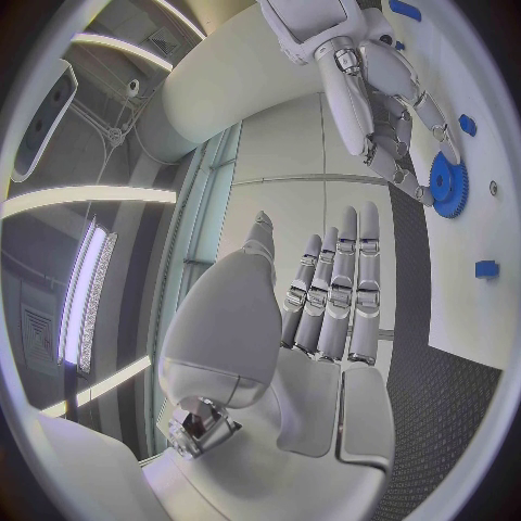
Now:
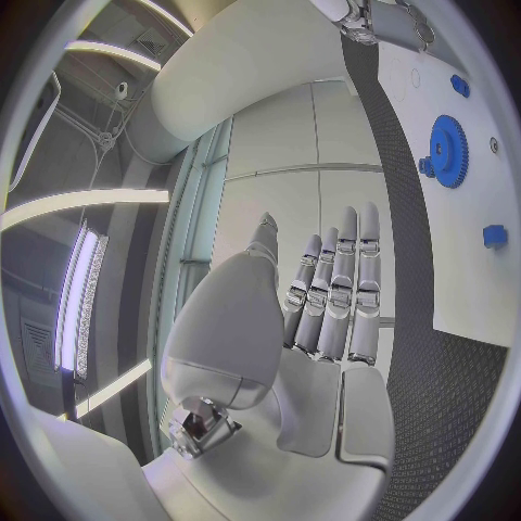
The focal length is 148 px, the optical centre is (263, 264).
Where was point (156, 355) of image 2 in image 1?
[156, 352]
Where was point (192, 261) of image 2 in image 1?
[196, 261]
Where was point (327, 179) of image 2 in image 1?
[332, 189]
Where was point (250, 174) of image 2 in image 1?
[257, 180]
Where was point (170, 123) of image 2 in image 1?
[180, 124]
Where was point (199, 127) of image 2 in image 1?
[208, 130]
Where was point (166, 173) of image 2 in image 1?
[173, 173]
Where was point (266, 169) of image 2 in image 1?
[273, 176]
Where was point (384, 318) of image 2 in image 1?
[384, 331]
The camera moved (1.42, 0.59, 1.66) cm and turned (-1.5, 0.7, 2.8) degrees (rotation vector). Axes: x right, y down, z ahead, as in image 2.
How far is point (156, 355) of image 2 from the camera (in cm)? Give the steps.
Same point in image 1: (156, 352)
Lens distortion: too large to triangulate
Depth by eye ≈ 152.0 cm
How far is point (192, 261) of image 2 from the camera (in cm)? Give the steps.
Same point in image 1: (196, 261)
Lens distortion: small
Corrected for the turn = (196, 261) rotated by (1.5, -0.7, -2.8) degrees = (194, 260)
Parallax in x = 194 − 192 = 2 px, too small to triangulate
Depth by eye ≈ 176.1 cm
